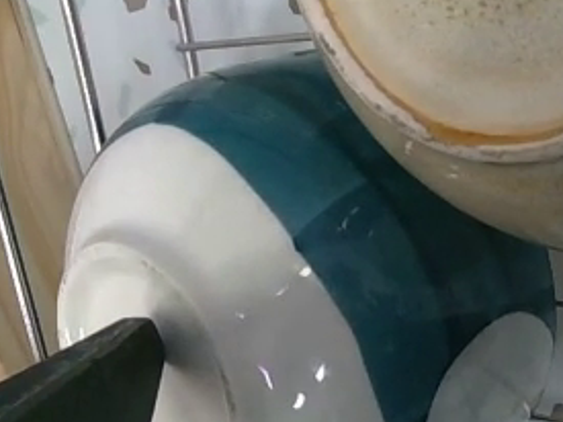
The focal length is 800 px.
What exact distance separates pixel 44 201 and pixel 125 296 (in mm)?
173

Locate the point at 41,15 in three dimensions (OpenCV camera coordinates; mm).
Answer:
(-88, -73, 317)

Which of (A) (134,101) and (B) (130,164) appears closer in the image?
(B) (130,164)

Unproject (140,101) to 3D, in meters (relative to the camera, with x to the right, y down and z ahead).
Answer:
(-0.048, -0.038, 0.290)

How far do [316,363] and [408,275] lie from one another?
0.85 inches

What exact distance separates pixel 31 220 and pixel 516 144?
0.258 m

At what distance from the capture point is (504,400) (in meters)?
0.152

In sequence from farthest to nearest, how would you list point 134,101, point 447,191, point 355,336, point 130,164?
point 134,101
point 130,164
point 355,336
point 447,191

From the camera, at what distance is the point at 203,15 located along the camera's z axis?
0.255 meters

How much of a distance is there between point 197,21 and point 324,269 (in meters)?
0.143

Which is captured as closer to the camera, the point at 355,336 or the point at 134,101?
the point at 355,336

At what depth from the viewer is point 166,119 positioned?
0.529 ft

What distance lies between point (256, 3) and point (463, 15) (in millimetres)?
156

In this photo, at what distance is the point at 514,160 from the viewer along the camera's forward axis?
0.286 feet

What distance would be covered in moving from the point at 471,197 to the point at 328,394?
2.01 inches

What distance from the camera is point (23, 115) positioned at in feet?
1.040

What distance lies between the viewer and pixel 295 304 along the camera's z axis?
137 mm

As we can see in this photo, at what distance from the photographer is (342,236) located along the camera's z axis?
0.138 metres

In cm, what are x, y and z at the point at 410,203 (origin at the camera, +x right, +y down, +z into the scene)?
(2.3, -0.1, 14.2)

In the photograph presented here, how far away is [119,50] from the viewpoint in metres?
0.290

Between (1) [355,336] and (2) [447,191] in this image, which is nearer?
(2) [447,191]

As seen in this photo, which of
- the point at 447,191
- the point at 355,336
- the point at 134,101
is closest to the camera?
the point at 447,191

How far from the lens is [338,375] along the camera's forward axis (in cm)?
13.7
